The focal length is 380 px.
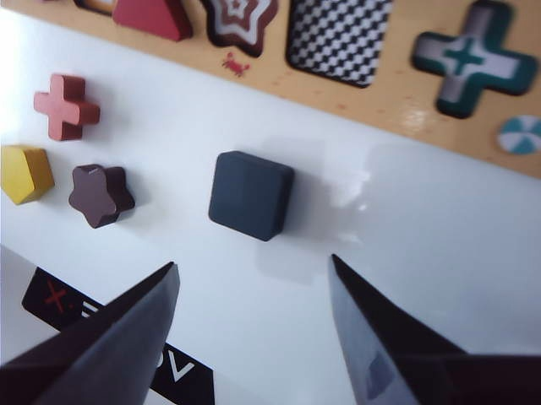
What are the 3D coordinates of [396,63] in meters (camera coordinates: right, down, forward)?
(0.040, -0.046, 0.128)

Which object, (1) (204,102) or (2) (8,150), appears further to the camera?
(2) (8,150)

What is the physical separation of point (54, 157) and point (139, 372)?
0.174m

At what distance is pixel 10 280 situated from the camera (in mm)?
327

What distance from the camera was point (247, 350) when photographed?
0.653ft

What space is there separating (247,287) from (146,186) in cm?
7.4

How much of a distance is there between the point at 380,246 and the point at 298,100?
0.068 m

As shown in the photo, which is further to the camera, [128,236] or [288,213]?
[128,236]

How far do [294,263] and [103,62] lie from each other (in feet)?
0.451

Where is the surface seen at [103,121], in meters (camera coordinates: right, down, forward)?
(-0.090, -0.042, 0.203)

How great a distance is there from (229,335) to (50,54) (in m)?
0.177

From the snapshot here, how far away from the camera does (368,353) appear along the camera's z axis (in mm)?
77

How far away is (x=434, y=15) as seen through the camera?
0.116 metres

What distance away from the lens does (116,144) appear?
20.3 cm

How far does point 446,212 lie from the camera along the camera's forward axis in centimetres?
14.6

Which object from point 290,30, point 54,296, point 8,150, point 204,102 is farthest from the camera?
point 54,296

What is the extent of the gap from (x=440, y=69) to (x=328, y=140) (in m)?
0.048

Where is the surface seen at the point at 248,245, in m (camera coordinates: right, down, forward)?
(-0.013, 0.021, 0.185)

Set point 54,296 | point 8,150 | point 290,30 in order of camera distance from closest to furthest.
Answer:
point 290,30 → point 8,150 → point 54,296

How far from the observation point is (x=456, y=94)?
129mm

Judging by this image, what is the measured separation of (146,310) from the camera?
95 mm

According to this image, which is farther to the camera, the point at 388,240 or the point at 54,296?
the point at 54,296

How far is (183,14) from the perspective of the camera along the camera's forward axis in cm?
15.4
